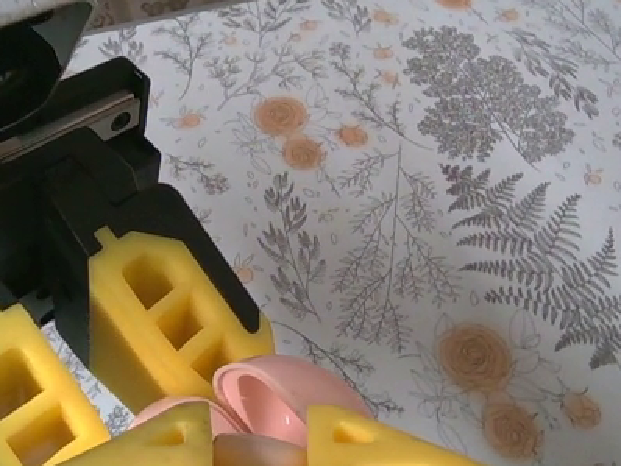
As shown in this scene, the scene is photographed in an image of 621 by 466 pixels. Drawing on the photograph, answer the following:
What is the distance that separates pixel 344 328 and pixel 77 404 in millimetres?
256

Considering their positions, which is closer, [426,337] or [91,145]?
[91,145]

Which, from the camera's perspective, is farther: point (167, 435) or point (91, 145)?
point (91, 145)

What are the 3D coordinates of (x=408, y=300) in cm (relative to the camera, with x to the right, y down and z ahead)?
(5.7, 3.9, 36.7)

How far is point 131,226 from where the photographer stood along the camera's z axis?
0.124m

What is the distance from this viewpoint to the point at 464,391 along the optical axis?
337 millimetres

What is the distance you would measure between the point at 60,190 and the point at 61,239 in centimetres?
1.1

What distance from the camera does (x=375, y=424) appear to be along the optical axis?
0.085 metres

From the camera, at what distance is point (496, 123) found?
1.470 ft

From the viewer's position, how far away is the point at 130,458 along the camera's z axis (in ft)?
0.240

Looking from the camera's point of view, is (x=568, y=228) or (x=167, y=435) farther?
(x=568, y=228)

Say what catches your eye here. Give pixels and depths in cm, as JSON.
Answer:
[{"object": "open lid", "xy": [294, 396], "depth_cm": 10.1}]

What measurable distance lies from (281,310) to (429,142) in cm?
16.7

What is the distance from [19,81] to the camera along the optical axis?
0.090m

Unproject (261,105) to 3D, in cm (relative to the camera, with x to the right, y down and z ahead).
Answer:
(-3.7, -9.7, 45.6)

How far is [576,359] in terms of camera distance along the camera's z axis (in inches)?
13.78

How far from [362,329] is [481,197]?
0.127 meters

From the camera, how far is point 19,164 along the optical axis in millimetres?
118
